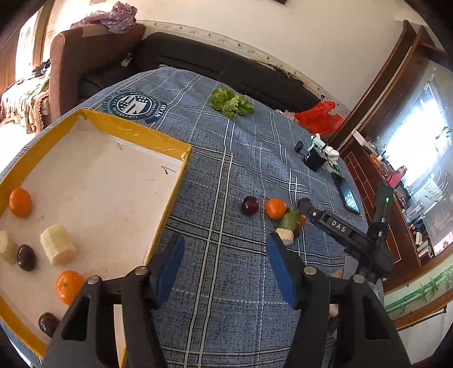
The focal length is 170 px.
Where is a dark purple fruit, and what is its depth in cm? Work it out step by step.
Position in the image: (250, 205)
Endpoints: (249, 196), (249, 215)
Apparent size = 215 - 196 = 19 px
True size ~ 3.0 cm
Distance = focal length * true size / apparent size = 170 * 3.0 / 19 = 26.8 cm
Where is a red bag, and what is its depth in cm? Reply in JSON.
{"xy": [316, 119], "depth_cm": 104.5}
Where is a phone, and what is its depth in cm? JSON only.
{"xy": [346, 196], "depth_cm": 43.7}
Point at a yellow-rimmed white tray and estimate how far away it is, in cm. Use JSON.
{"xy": [101, 175], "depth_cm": 19.3}
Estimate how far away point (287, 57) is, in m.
1.192
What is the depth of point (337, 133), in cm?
140.7
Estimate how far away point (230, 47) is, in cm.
118.4
